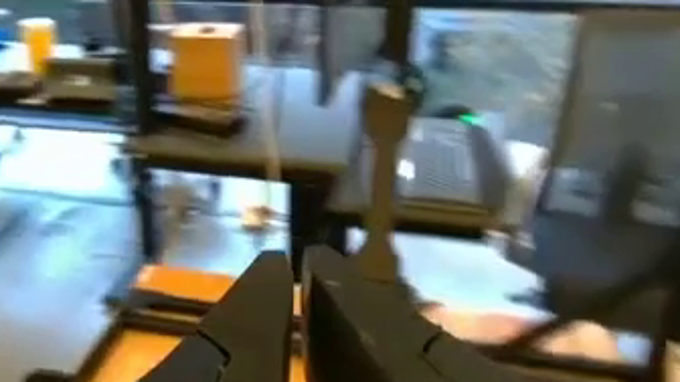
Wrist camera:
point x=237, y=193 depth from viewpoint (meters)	3.45
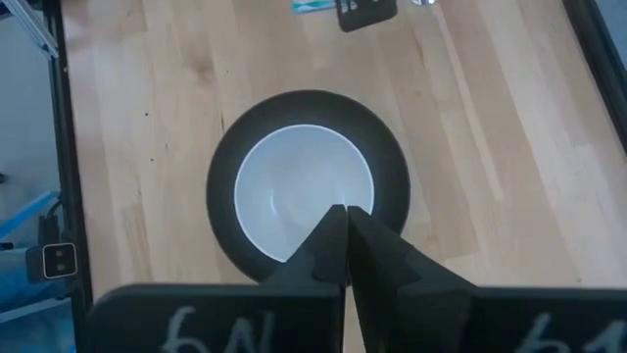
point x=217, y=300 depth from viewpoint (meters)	0.03
